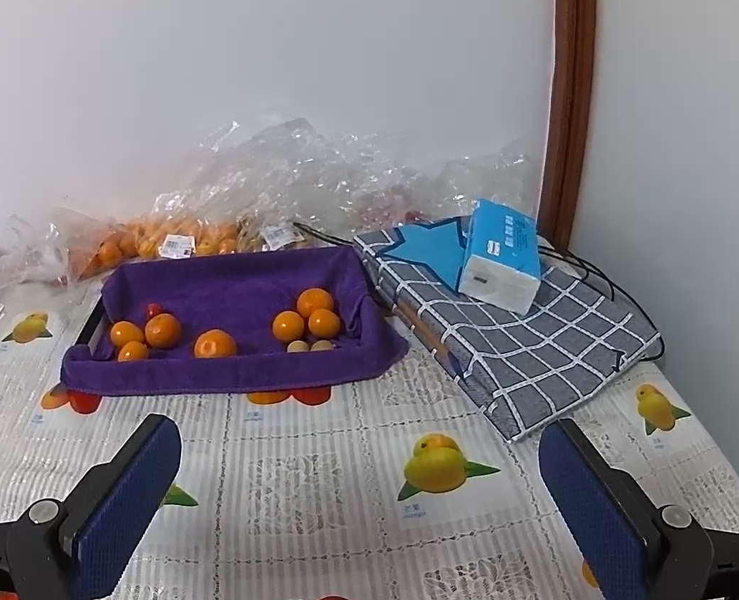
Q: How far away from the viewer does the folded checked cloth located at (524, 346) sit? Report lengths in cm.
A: 44.1 centimetres from the camera.
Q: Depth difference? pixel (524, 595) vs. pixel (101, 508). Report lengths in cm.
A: The gap is 17.8 centimetres.
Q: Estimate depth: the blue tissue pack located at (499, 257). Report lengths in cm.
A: The blue tissue pack located at (499, 257) sits about 47.4 centimetres away.
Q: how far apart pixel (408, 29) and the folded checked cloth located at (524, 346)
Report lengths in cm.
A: Close to 50.0 centimetres.
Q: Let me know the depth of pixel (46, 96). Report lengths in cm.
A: 52.6 centimetres or so.
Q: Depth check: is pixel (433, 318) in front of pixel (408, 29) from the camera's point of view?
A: yes
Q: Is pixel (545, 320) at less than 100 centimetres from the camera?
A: yes
